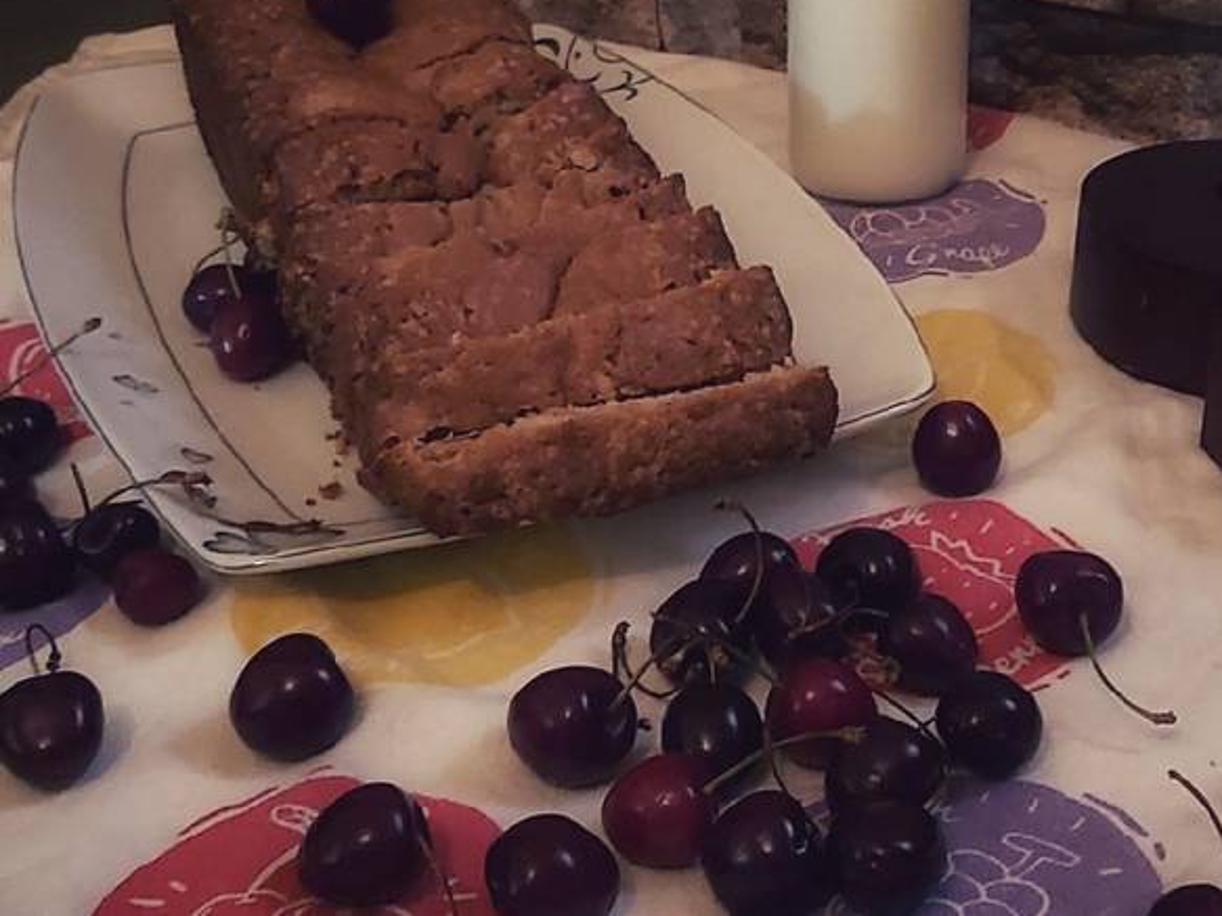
From the viewpoint of this photo, the cherry cake loaf at <483, 250> is 67 cm away.
Measured from the camera, the dark cherry at <292, 699> is 58 cm away.
